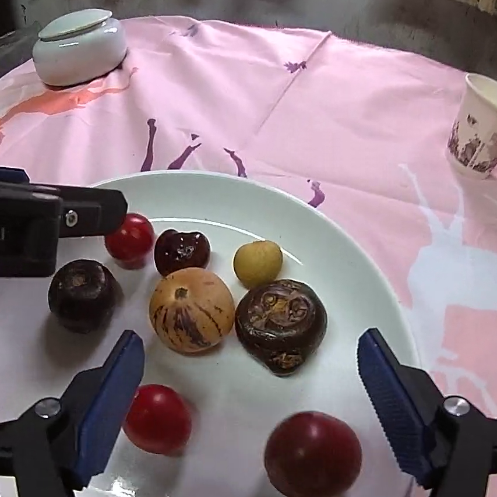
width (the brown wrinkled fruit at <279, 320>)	4.3 cm
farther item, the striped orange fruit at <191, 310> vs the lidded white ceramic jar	The lidded white ceramic jar
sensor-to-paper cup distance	24.5 cm
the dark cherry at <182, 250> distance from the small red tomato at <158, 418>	9.3 cm
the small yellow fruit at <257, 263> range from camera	19.1 cm
